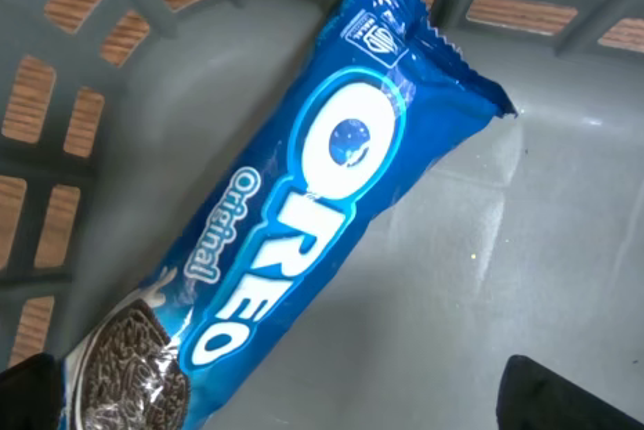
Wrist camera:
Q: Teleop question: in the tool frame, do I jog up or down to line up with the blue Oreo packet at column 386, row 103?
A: up
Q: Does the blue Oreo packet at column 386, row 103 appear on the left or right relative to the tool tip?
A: right
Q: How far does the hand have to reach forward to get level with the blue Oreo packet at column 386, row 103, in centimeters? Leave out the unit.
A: 3.3
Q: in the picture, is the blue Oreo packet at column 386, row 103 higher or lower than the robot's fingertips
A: higher
